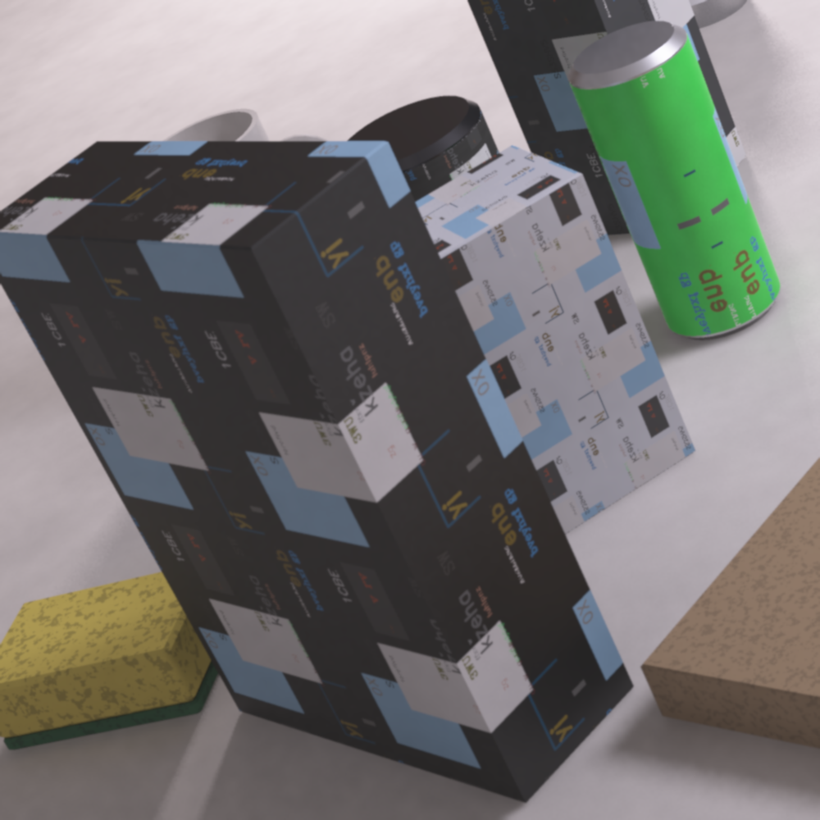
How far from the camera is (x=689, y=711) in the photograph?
74.6cm

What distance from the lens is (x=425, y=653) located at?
0.73 meters

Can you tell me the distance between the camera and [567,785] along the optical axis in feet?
2.45

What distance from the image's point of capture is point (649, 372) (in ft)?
2.87

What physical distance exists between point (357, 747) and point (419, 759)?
0.04m

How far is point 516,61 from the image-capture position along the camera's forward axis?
3.497 ft

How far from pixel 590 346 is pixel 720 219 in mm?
114

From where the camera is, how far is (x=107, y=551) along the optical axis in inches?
40.62

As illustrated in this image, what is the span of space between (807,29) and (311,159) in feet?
1.98

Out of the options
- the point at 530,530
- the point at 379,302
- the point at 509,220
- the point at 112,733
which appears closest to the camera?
the point at 379,302

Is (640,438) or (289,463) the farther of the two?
(640,438)

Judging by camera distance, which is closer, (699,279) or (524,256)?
(524,256)

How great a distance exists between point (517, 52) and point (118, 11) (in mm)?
872

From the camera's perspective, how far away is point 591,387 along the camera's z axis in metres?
0.87

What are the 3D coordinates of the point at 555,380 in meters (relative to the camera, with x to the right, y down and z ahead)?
(0.057, -0.011, 0.860)

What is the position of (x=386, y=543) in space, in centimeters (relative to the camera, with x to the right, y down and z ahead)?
(-0.7, 4.2, 70.3)

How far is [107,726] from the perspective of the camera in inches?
35.18
